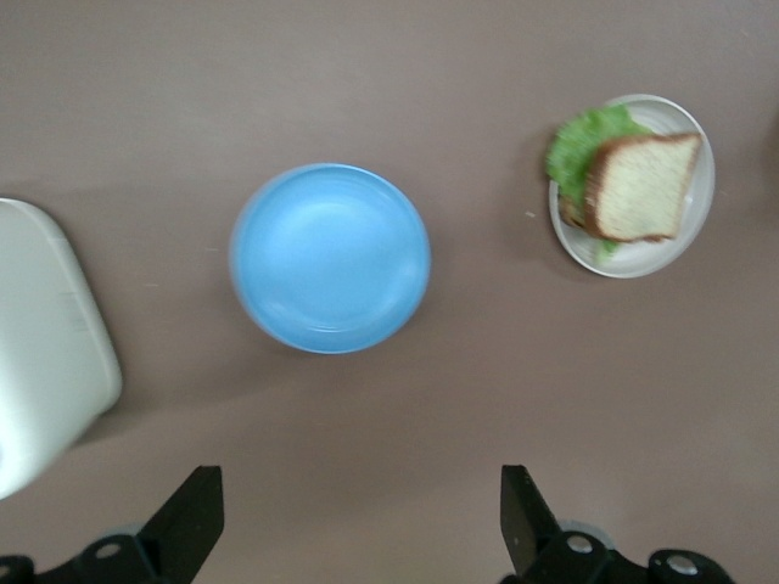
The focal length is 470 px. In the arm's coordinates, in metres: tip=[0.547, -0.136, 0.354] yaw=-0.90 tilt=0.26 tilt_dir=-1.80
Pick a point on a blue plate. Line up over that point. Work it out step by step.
Blue plate: at (331, 250)
Where the gripper would land: (328, 261)
Offset right in the picture ≈ 0.003 m
Offset up in the picture ≈ 0.012 m
Picture right, in the arm's axes = (cos(yaw), sin(yaw)) = (cos(-0.90), sin(-0.90)) = (0.622, -0.783)
Picture up, in the arm's axes = (-sin(yaw), cos(yaw)) = (0.783, 0.622)
Move = offset right · picture right + offset up · picture up = 0.003 · (0.622, -0.783) + 0.012 · (0.783, 0.622) = (0.011, 0.005) m
New position = tip + move = (0.547, -0.136) + (0.011, 0.005) = (0.558, -0.131) m
Distance to move = √(0.011² + 0.005²) = 0.012 m
Lined up to begin with (within 0.02 m)? 0.012 < 0.02, so yes
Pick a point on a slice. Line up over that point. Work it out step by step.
Slice: at (639, 175)
Where the gripper would land: (328, 261)
Offset right in the picture ≈ 0.316 m
Offset up in the picture ≈ 0.084 m
Picture right, in the arm's axes = (cos(yaw), sin(yaw)) = (cos(-0.90), sin(-0.90)) = (0.622, -0.783)
Picture up, in the arm's axes = (-sin(yaw), cos(yaw)) = (0.783, 0.622)
Move = offset right · picture right + offset up · picture up = 0.316 · (0.622, -0.783) + 0.084 · (0.783, 0.622) = (0.262, -0.195) m
New position = tip + move = (0.547, -0.136) + (0.262, -0.195) = (0.809, -0.331) m
Distance to move = √(0.262² + (-0.195)²) = 0.327 m
Lined up to begin with (within 0.02 m)? 0.327 ≥ 0.02, so no
